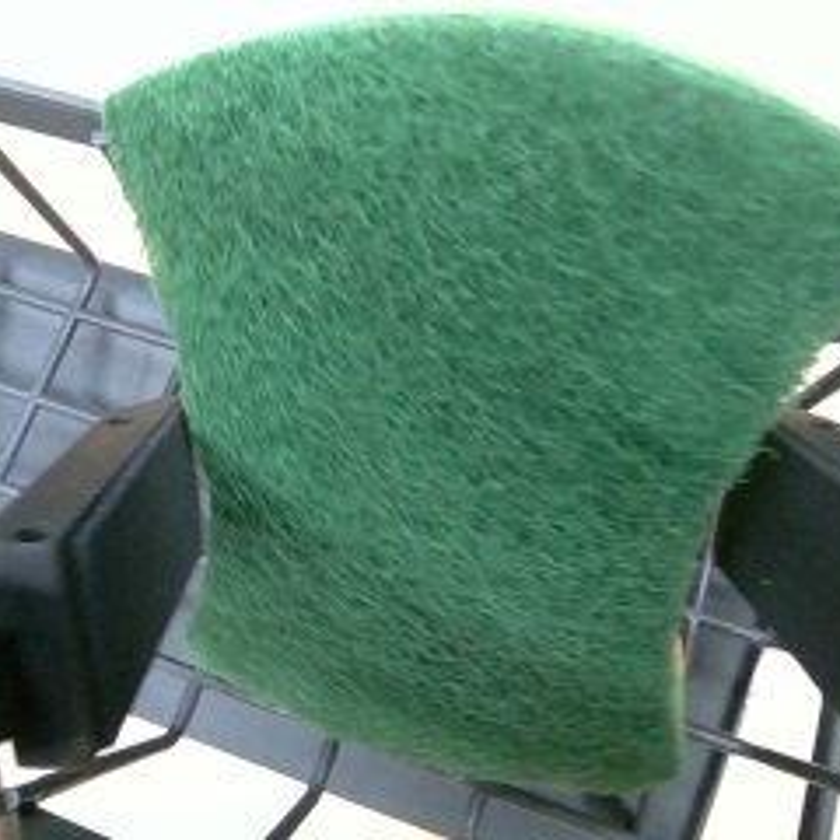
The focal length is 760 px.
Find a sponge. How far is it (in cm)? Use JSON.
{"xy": [519, 250], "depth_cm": 7.2}
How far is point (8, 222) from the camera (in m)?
0.217
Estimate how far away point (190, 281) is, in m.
0.072
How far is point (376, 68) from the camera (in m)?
0.068
